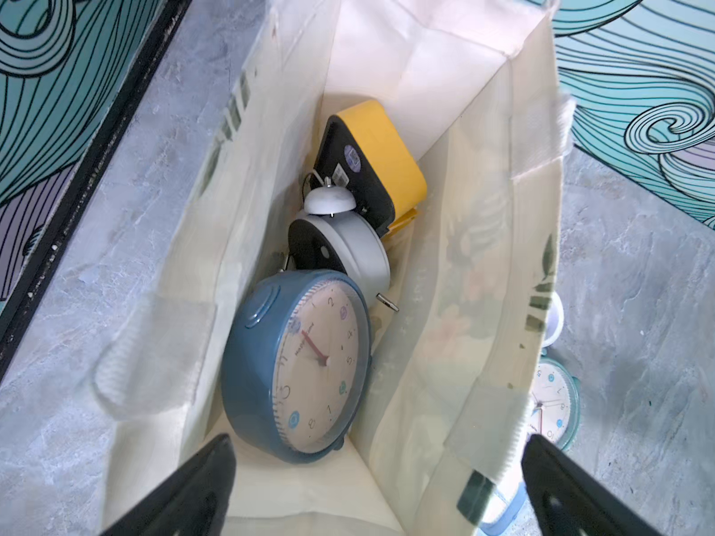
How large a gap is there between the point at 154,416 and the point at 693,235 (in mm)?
851

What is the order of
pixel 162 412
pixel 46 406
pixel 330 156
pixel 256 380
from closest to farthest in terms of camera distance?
pixel 162 412 < pixel 256 380 < pixel 330 156 < pixel 46 406

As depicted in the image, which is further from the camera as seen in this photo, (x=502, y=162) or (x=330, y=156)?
(x=330, y=156)

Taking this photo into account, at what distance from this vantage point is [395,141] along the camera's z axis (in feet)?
0.807

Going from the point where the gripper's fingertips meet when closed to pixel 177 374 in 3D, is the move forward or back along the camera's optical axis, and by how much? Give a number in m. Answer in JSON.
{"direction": "forward", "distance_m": 0.021}

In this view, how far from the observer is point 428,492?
0.516 feet

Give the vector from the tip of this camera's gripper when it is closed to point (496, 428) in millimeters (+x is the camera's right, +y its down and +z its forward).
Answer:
(60, 20, 44)

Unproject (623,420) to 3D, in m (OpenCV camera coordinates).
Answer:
(0.430, 0.232, 0.449)

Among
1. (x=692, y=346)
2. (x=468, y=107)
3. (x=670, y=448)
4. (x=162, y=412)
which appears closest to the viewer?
(x=162, y=412)

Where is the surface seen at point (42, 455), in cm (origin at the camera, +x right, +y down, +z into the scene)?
(-28.9, 16.2, 29.4)

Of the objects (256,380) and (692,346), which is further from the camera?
(692,346)

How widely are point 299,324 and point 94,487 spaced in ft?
0.946

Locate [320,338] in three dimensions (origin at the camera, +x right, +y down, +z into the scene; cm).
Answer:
(-2.5, 4.5, 20.5)

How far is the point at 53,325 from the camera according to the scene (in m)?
0.310

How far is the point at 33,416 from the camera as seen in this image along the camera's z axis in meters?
0.296

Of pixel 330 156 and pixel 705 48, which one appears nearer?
pixel 330 156

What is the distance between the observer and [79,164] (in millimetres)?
364

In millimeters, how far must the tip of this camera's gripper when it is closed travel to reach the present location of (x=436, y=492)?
88

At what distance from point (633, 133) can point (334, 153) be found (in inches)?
21.05

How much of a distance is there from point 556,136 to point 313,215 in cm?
18.9

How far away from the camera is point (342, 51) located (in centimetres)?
22.4

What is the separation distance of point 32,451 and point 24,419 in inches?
1.12

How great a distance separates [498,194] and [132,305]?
1.175ft

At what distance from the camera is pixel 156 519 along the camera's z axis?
0.064 m

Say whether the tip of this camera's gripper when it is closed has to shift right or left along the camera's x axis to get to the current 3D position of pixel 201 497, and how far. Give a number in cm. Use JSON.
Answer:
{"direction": "left", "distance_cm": 4.6}

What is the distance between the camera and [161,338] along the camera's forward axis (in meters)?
0.114

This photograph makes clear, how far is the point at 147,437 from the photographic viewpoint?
0.350 feet
